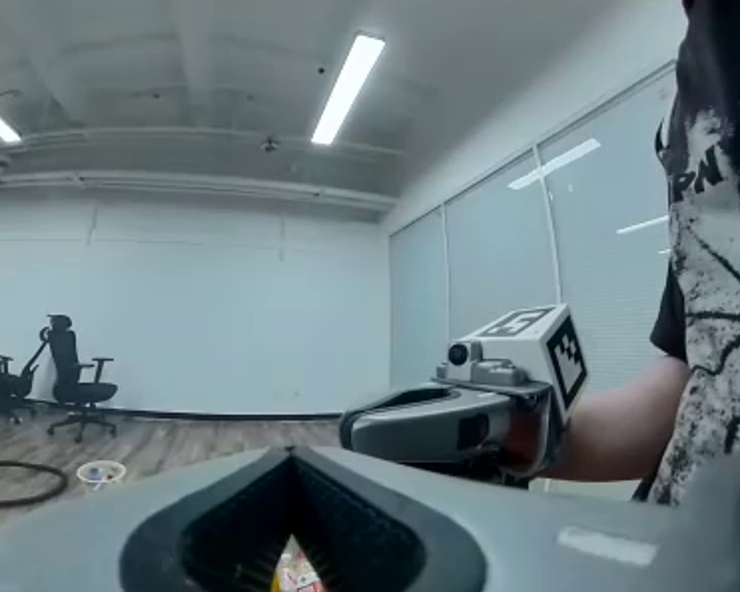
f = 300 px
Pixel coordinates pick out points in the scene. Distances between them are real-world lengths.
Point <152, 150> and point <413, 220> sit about 10.3ft from each other.
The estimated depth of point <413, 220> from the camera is 11.0ft.
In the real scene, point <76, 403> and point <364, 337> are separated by 10.6ft, point to point.
